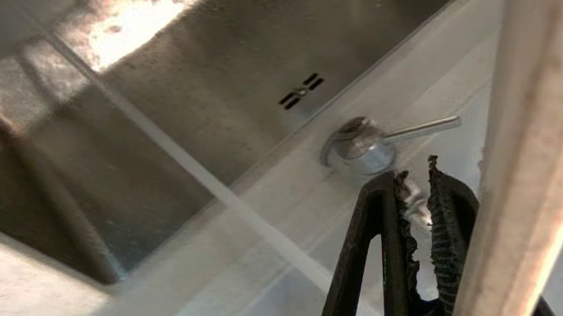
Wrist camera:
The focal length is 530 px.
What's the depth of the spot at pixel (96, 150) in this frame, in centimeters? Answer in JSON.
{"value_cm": 53.9}
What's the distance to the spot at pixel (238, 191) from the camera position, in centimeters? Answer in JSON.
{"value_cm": 51.0}
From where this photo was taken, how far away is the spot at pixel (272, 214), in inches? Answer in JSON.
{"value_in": 22.1}
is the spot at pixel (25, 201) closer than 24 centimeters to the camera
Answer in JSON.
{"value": false}
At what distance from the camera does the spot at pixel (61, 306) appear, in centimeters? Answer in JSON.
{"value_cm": 43.1}
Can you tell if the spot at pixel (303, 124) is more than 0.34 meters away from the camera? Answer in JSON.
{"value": true}
